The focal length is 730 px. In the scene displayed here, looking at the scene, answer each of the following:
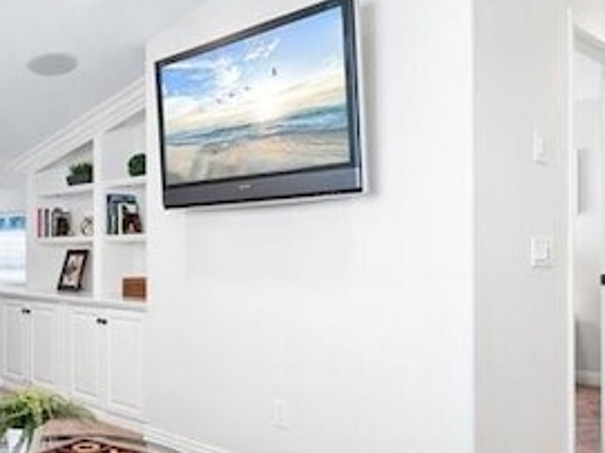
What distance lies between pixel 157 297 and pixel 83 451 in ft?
6.54

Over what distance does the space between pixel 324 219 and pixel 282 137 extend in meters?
0.41

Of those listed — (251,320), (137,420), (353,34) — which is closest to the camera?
(353,34)

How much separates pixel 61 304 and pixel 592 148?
448 centimetres

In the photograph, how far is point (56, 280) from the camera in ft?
18.8

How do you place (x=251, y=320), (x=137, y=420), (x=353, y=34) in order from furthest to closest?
(x=137, y=420)
(x=251, y=320)
(x=353, y=34)

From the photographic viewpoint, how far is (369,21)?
125 inches

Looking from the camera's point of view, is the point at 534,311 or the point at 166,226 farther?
the point at 166,226

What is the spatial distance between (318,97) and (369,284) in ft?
2.63

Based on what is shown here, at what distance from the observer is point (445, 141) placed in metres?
2.93

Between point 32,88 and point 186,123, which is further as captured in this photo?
point 32,88

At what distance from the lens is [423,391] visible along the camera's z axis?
9.73 ft

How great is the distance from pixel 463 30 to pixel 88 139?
320 centimetres

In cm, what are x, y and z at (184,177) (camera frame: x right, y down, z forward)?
(-61, -25, 368)

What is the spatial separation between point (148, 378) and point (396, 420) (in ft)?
5.42

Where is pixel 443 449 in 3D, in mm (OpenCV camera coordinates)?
(505, 844, 2894)

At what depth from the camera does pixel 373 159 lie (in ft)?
10.3

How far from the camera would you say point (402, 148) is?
10.0 ft

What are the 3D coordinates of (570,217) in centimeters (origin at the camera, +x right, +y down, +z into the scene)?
(113, -3, 356)

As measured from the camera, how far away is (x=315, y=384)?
3.30 meters

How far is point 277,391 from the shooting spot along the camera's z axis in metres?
3.44

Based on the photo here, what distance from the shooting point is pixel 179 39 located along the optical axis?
4091 mm
